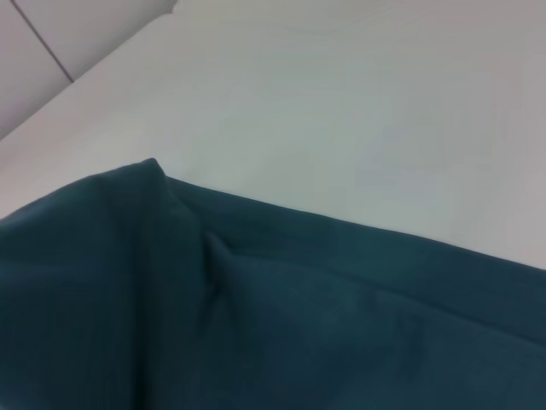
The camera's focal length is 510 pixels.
Does the gap between the lens and the shirt located at (x=257, y=325) exceed 0.4 m?
no
how far away is the spot at pixel (x=532, y=318) from the camera in this shot
Use m. Digits only.
0.264
What depth does the camera see the spot at pixel (x=319, y=286) at, in m? Digits only.
0.315
